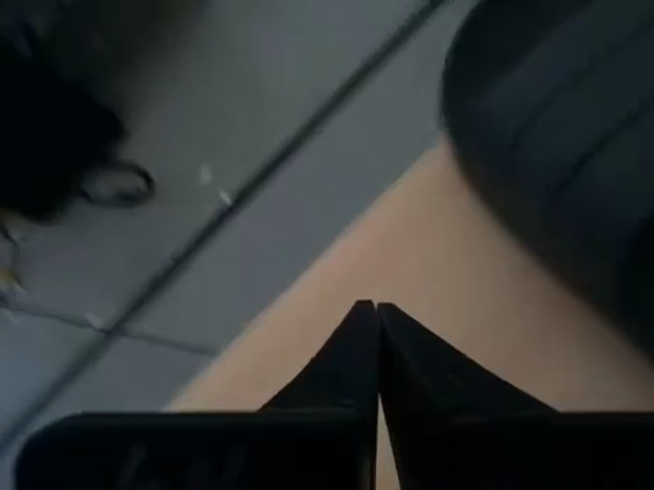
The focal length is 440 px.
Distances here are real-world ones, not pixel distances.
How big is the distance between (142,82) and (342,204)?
54.22 inches

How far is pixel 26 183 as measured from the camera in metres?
1.86

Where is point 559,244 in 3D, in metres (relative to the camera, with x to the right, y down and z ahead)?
(0.073, 0.000, 0.136)

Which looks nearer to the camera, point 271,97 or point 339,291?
point 339,291

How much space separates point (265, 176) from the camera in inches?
64.34

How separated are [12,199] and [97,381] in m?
0.87

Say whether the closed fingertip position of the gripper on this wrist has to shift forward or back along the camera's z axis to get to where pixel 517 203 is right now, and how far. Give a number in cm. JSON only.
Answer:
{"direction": "forward", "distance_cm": 3.8}

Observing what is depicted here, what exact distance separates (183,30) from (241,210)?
1170mm

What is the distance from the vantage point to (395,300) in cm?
17.4

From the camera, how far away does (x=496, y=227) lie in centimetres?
16.5

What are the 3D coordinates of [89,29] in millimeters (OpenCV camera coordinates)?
(-1287, -1169, 2402)

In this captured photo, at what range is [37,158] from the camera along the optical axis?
6.037 ft

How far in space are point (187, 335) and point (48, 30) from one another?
6.434ft

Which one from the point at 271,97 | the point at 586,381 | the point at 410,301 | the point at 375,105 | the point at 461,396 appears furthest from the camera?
the point at 271,97

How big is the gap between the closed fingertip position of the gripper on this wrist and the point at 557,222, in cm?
6.9

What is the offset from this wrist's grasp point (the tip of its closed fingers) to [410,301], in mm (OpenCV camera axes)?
(20, 2, 61)

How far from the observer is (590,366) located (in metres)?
0.14

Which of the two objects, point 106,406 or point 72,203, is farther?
point 72,203

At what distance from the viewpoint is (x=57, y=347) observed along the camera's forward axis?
1.74m

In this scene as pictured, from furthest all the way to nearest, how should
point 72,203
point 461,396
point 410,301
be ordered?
point 72,203 > point 410,301 > point 461,396

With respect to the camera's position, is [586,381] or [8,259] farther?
[8,259]

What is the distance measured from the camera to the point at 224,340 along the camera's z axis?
146.5cm

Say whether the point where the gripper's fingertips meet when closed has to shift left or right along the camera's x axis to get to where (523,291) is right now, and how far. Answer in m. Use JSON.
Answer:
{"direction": "right", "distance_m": 0.057}

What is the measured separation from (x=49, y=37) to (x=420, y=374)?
9.547 ft

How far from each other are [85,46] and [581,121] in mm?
2879

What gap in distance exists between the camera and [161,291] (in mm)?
1644

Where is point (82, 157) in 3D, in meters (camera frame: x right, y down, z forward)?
(-1.077, -0.387, 1.955)
